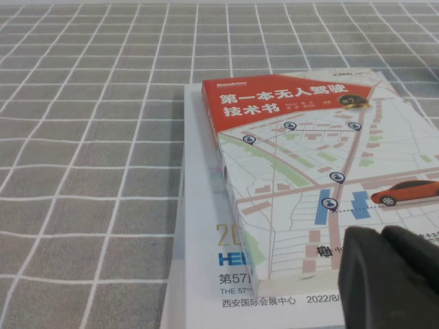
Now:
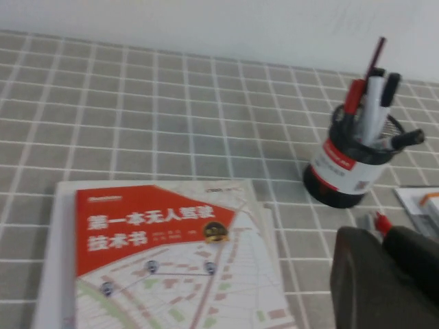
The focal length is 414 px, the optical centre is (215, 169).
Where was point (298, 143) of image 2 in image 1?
[425, 55]
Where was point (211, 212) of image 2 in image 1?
[344, 88]
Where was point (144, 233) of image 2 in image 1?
[276, 104]
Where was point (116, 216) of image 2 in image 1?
[245, 94]
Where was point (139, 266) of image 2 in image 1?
[277, 126]
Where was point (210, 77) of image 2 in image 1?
[315, 17]
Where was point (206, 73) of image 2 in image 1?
[311, 14]
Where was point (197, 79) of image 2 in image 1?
[303, 19]
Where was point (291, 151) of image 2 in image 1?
[419, 60]
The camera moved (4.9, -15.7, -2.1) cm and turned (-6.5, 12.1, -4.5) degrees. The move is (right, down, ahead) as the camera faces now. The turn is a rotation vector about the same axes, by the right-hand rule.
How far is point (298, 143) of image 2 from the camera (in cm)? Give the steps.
Match in image 1: (425, 55)
Lens distortion: small
With the camera's turn undone = (425, 55) rotated by (6.5, -12.1, 4.5) degrees = (339, 27)
Shift in y = 27 − 143 = -116 px
Pixels from centre = 27 − 169 = -142 px
Depth = (focal length × move down − pixels from centre × move ahead) ÷ shift = (414 × (-15.7) − (-142) × (-2.1)) ÷ (-116) = (-6499.8 − 298.2) ÷ (-116) = -6798 ÷ (-116) = 58.6 cm
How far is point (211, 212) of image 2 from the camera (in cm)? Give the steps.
Match in image 1: (344, 88)
Lens distortion: small
With the camera's turn undone = (344, 88) rotated by (6.5, -12.1, 4.5) degrees = (262, 49)
Shift in y = 49 − 212 = -163 px
Pixels from centre = 49 − 169 = -120 px
Depth = (focal length × move down − pixels from centre × move ahead) ÷ shift = (414 × (-15.7) − (-120) × (-2.1)) ÷ (-163) = (-6499.8 − 252) ÷ (-163) = -6751.8 ÷ (-163) = 41.4 cm
